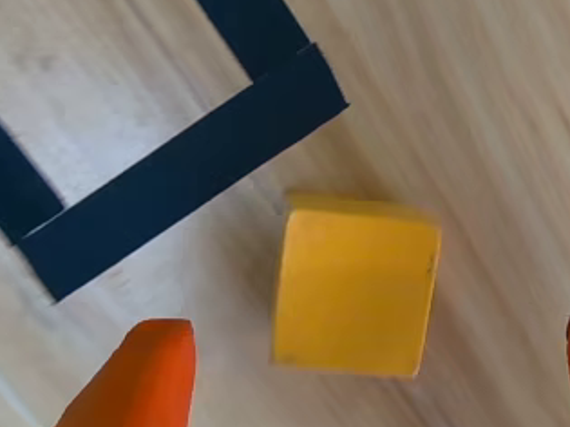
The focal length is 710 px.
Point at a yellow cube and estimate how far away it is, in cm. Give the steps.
Pixel: (357, 277)
Edge pixels: (279, 276), (431, 296)
Size in the image = √((431 - 279)² + (296 - 276)²) = 153 px
Real size ≈ 3.9 cm
Depth = focal length × real size / size in the image = 710 × 3.9 / 153 = 18.1 cm
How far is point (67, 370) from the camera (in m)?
0.212
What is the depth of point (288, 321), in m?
0.181
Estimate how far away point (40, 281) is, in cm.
20.4
